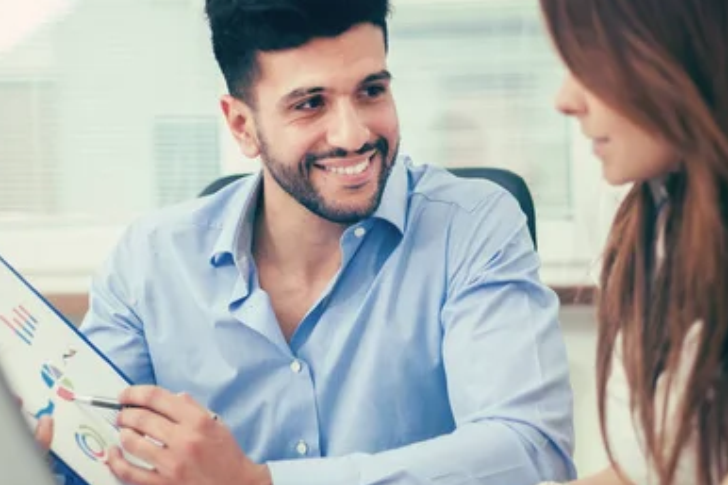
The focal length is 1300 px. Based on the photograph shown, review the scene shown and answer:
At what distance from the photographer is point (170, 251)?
1737 millimetres

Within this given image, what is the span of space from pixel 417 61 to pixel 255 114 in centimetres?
93

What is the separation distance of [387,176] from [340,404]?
0.31 meters

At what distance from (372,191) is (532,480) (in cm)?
46

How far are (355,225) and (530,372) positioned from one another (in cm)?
34

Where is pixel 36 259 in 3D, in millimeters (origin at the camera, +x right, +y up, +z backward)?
(-707, -37, -2813)

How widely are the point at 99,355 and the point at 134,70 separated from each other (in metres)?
1.59

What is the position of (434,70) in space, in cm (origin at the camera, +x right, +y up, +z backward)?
(15, 35, -269)

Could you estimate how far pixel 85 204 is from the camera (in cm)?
283

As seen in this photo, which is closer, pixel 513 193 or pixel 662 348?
pixel 662 348

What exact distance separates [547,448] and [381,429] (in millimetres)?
264

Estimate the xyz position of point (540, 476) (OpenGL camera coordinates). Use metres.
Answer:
(0.19, -0.26, -1.41)

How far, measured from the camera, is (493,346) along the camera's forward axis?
152 cm

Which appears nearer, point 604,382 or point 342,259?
point 604,382

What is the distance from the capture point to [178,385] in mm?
1697

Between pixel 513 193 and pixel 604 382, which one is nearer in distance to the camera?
pixel 604 382

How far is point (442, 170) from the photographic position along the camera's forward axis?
1.78m

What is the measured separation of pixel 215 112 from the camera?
2.77 m

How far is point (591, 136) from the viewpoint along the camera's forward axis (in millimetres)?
936

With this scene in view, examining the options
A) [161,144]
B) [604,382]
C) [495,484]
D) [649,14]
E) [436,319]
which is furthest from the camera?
[161,144]

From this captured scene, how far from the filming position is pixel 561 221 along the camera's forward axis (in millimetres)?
2681

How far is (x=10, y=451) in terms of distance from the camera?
1.95ft

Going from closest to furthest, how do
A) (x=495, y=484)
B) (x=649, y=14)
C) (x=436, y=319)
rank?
(x=649, y=14), (x=495, y=484), (x=436, y=319)
